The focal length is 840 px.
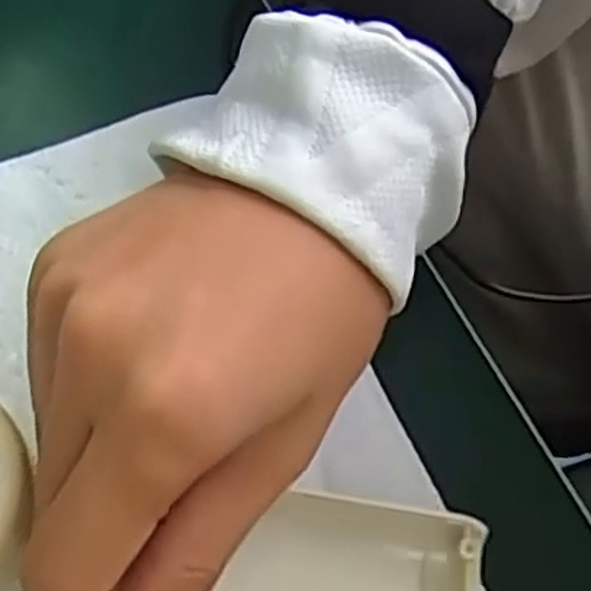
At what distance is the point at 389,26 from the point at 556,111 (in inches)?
6.73

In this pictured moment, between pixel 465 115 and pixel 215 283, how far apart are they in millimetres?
84

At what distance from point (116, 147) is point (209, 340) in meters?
0.15

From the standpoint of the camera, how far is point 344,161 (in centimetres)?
20.2

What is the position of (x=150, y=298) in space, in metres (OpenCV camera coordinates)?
(-0.031, 0.000, 0.182)

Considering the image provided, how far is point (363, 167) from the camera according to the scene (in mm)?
203

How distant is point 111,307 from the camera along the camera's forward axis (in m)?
0.18

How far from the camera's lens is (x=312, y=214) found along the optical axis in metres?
0.20

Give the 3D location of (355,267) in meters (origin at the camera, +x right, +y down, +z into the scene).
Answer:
(0.014, -0.007, 0.202)

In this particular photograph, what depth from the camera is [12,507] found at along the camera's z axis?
20.4 cm

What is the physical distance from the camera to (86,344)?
17.8cm

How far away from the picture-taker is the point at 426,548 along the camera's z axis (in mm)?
231

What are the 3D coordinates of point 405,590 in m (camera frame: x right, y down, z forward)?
(0.026, 0.070, 0.230)

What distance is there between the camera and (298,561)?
0.763ft

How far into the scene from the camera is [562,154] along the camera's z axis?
37.3cm
